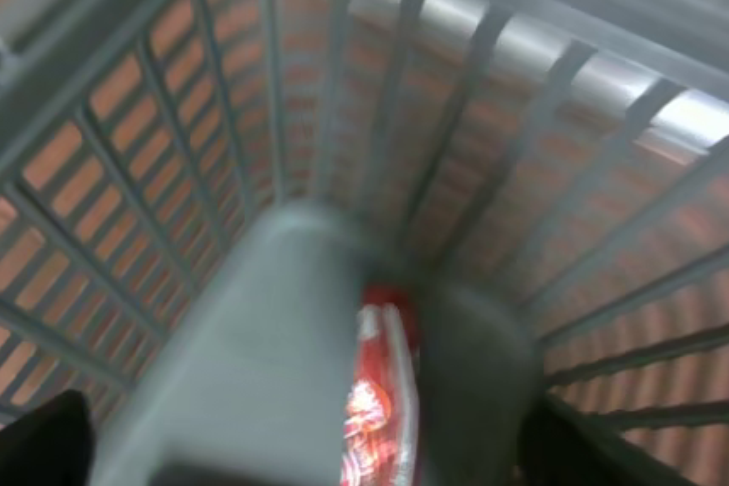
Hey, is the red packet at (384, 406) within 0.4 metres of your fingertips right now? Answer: yes
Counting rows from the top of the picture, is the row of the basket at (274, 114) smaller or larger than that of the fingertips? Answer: The row number is smaller for the basket at (274, 114).
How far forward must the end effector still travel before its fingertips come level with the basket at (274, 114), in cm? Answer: Around 24.8 centimetres to go.
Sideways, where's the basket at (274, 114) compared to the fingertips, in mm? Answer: Looks like 17 millimetres to the left.
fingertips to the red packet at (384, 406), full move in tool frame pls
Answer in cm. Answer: Go 5.1 centimetres to the right, 17.8 centimetres down and 18.8 centimetres forward.
